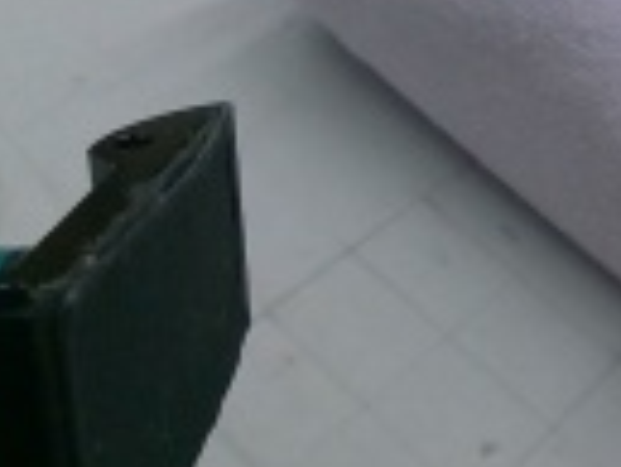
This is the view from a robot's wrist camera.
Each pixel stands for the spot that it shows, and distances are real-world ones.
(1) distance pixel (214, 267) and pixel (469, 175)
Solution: 118 mm
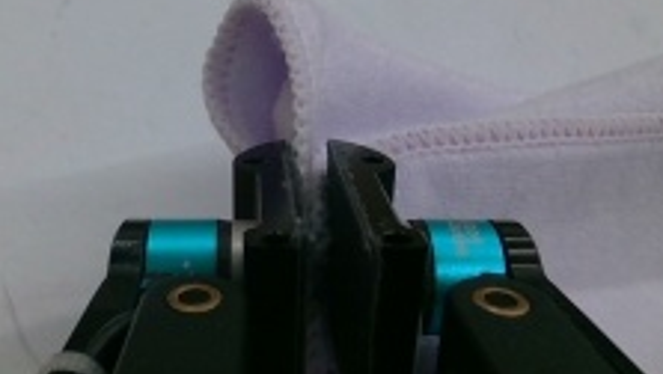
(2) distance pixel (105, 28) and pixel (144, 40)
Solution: 14 mm
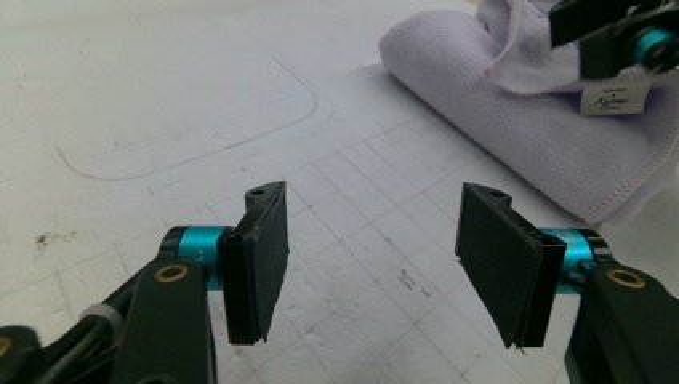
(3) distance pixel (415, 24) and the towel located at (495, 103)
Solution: 80 mm
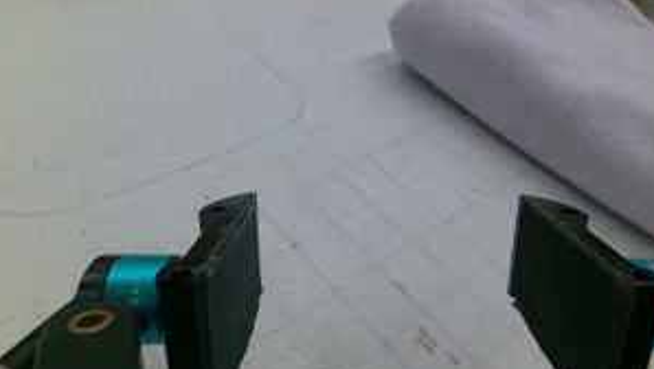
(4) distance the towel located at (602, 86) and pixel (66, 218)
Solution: 228 mm
